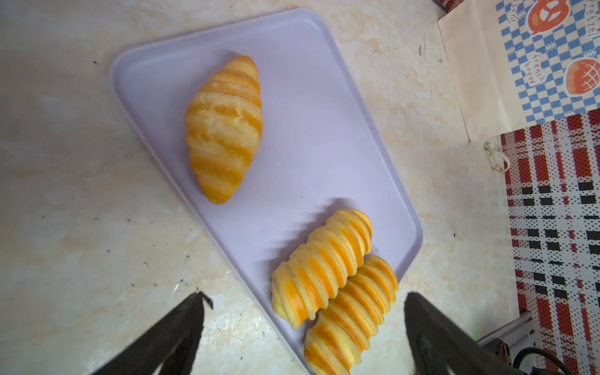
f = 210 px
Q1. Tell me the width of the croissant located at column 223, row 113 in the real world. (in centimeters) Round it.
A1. 7 cm

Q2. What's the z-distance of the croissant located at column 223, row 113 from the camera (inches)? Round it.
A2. 7 in

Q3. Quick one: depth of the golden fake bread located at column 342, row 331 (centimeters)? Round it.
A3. 22 cm

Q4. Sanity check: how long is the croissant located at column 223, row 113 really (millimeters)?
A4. 114 mm

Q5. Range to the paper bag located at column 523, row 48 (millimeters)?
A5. 388 mm

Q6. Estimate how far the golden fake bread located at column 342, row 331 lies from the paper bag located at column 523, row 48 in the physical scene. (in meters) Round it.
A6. 0.55 m

